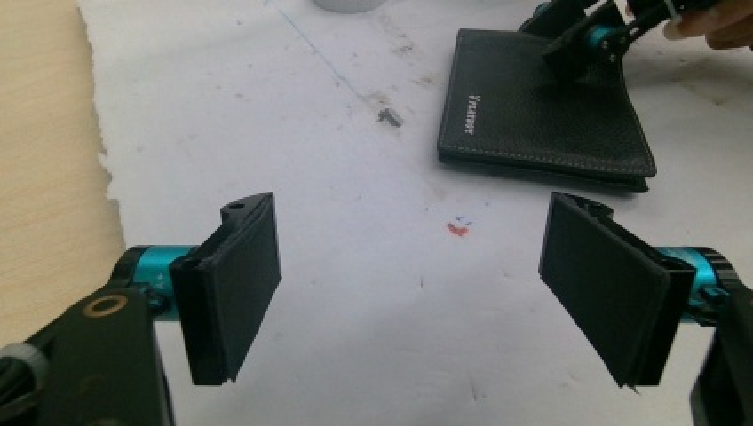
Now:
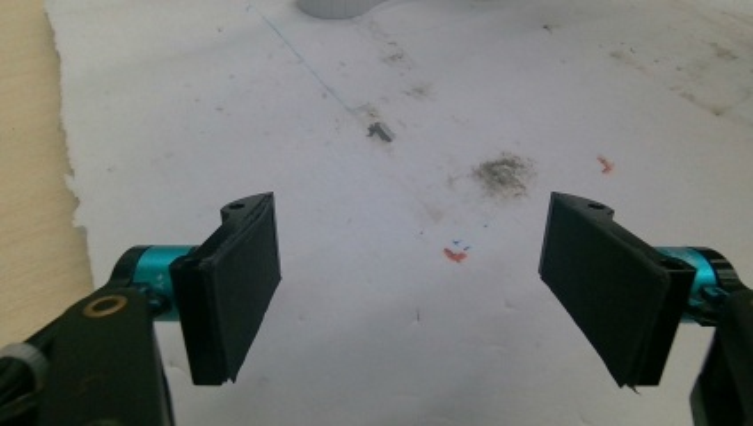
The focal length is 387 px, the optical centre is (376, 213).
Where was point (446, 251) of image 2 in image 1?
[449, 225]
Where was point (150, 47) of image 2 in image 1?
[174, 38]
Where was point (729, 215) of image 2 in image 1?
[722, 198]
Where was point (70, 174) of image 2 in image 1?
[103, 153]
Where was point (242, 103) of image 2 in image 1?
[260, 91]
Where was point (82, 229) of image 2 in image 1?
[115, 202]
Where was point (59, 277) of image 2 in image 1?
[93, 246]
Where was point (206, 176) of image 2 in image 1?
[227, 156]
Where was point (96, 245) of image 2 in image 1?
[128, 217]
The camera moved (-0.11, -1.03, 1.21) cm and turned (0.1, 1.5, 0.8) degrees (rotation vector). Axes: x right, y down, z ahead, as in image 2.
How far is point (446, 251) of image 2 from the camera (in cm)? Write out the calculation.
Match in image 1: (449, 225)
Lens distortion: small
Corrected for the turn = (449, 225) rotated by (-0.1, -1.5, -0.8) degrees = (439, 225)
Parallax in y = 225 − 251 = -26 px
Pixels from centre = 225 − 213 = 12 px
Depth = (focal length × move down − pixels from centre × move ahead) ÷ parallax = (387 × (-1.03) − 12 × 1.21) ÷ (-26) = (-398.61 − 14.52) ÷ (-26) = -413.13 ÷ (-26) = 15.9 cm
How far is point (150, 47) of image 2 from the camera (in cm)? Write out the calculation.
Match in image 1: (174, 38)
Lens distortion: small
Corrected for the turn = (174, 38) rotated by (-0.1, -1.5, -0.8) degrees = (159, 39)
Parallax in x = 159 − 150 = 9 px, too small to triangulate
Estimated depth ≈ 25.3 cm
